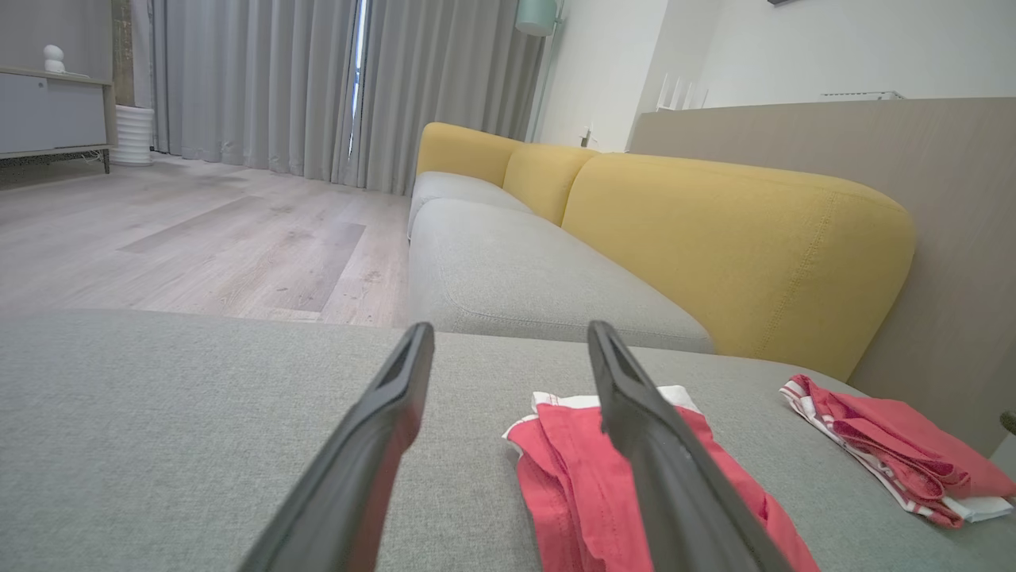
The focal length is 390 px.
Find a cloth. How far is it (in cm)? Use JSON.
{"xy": [894, 454], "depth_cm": 32.5}
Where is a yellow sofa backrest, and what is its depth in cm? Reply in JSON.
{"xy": [771, 247], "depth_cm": 73.3}
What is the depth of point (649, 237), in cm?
109.6
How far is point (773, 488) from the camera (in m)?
0.29
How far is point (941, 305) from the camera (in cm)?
69.6
